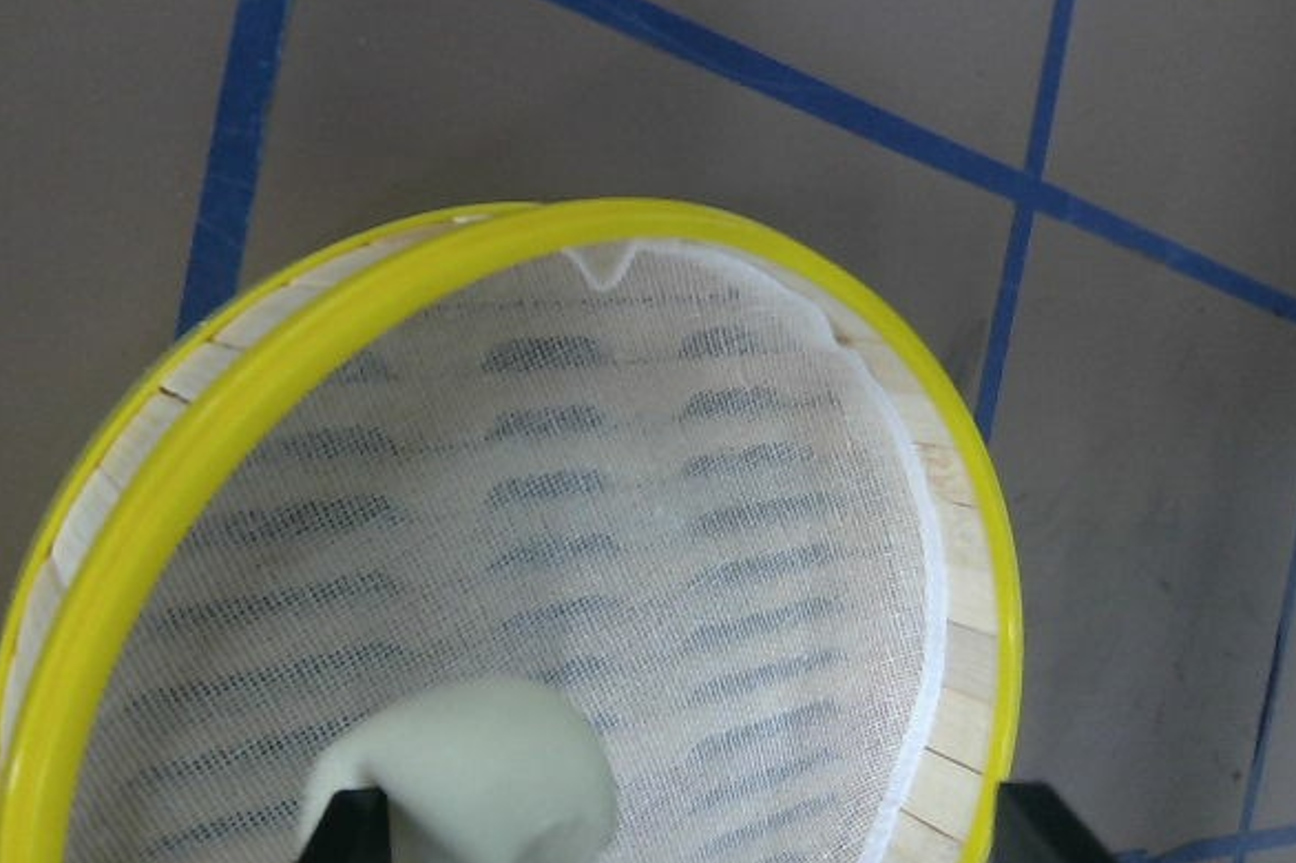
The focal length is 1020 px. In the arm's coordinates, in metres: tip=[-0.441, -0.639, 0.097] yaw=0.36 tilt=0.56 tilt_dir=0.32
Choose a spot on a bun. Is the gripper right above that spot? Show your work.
Bun: pixel (476, 806)
Spot straight below the gripper: (566, 730)
Offset right in the image ~ -0.024 m
Offset up in the image ~ -0.003 m
Image right, in the arm's axes = (cos(yaw), sin(yaw)) = (cos(0.36), sin(0.36)) = (0.936, 0.352)
Image up, in the arm's axes = (-sin(yaw), cos(yaw)) = (-0.352, 0.936)
Move = offset right * image right + offset up * image up = -0.024 * (0.936, 0.352) + (-0.003) * (-0.352, 0.936) = (-0.021, -0.011) m
Target = tip + move = (-0.441, -0.639) + (-0.021, -0.011) = (-0.462, -0.650) m
Distance to move = sqrt((-0.021)**2 + (-0.011)**2) = 0.024 m
Lined up (within 0.02 m)? 0.024 >= 0.02, so no
